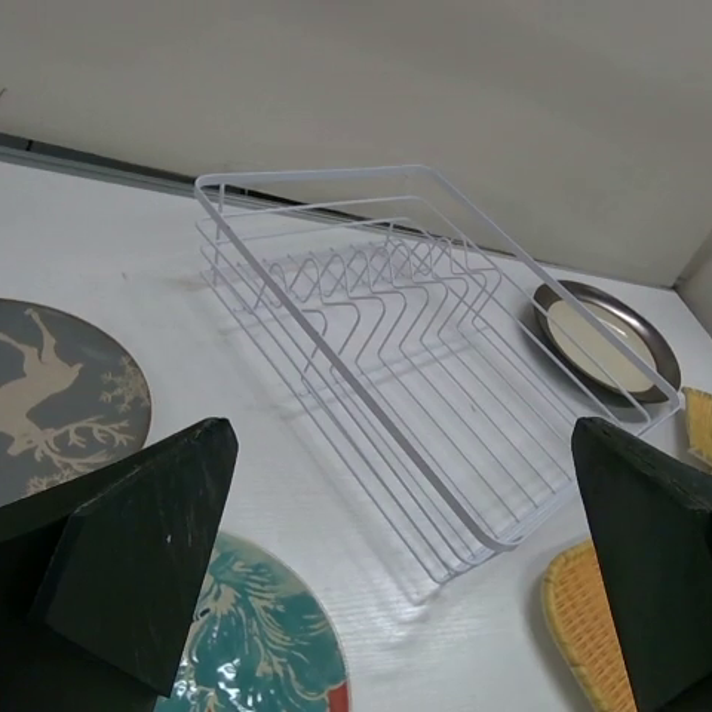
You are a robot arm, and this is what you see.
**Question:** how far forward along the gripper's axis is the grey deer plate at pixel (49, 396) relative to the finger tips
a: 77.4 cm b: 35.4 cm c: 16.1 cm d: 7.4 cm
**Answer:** c

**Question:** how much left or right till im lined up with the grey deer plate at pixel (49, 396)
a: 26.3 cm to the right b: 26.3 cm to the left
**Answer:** b

